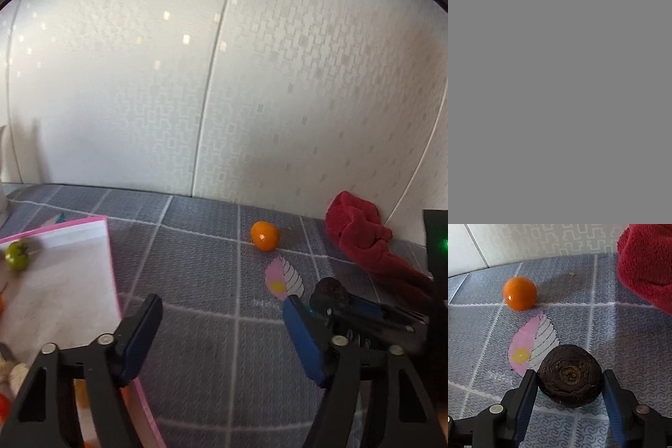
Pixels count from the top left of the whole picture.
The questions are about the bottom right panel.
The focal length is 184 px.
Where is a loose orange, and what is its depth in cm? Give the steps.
Pixel: (520, 293)
Edges: (520, 276), (520, 311)
Apparent size = 311 - 276 = 35 px
Real size ≈ 3.6 cm
Depth = focal length × real size / apparent size = 184 × 3.6 / 35 = 18.9 cm
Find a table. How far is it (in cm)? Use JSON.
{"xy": [633, 331], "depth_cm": 15.3}
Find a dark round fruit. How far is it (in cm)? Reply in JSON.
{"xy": [570, 375], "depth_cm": 10.9}
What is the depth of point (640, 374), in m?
0.13
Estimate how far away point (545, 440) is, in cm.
11.4
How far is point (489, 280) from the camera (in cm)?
24.1
